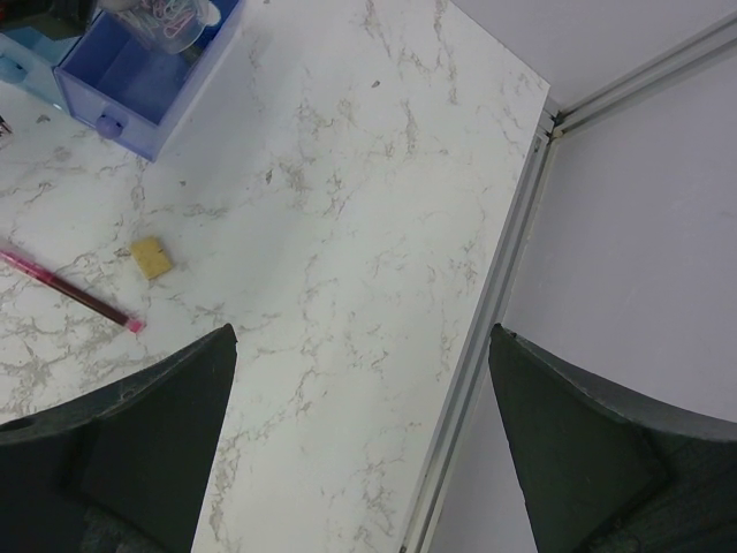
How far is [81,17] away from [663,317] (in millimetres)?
469

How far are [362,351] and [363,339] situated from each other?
1.3 cm

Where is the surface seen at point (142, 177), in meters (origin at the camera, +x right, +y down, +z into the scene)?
(-0.201, -0.089, 0.400)

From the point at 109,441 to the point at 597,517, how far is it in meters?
0.09

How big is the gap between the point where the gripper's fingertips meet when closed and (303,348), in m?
0.30

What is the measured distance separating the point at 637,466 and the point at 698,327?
0.38m

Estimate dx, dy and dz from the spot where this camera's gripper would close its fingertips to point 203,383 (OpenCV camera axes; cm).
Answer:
(-4.2, 0.8, -2.8)

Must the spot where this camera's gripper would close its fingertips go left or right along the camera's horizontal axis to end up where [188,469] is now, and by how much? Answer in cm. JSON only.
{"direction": "left", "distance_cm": 4.2}

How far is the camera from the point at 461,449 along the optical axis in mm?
517

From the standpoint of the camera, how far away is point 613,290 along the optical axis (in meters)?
0.46

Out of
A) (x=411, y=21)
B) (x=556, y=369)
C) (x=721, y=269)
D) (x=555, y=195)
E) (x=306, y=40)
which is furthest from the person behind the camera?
(x=555, y=195)

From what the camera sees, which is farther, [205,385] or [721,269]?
[721,269]

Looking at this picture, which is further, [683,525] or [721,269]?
[721,269]

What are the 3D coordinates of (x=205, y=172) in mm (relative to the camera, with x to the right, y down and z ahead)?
(-152, -99, 423)

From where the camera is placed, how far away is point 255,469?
0.41 metres

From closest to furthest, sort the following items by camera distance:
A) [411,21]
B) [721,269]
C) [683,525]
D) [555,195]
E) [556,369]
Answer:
[683,525] → [556,369] → [721,269] → [411,21] → [555,195]

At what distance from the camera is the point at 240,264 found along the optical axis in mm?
425

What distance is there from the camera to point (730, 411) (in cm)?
32.4

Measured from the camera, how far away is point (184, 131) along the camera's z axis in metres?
0.42

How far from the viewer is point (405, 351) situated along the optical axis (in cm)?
48.5

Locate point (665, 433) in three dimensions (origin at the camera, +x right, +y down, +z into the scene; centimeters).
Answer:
(4.2, 2.2, 6.3)

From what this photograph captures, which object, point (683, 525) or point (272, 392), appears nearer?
point (683, 525)

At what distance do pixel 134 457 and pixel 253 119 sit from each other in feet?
1.37

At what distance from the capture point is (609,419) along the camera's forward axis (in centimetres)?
7.6

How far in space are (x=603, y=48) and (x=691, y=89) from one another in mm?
118

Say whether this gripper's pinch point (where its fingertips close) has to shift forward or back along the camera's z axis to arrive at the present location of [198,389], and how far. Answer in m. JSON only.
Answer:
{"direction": "back", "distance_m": 0.031}

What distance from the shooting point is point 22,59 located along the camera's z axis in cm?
32.3
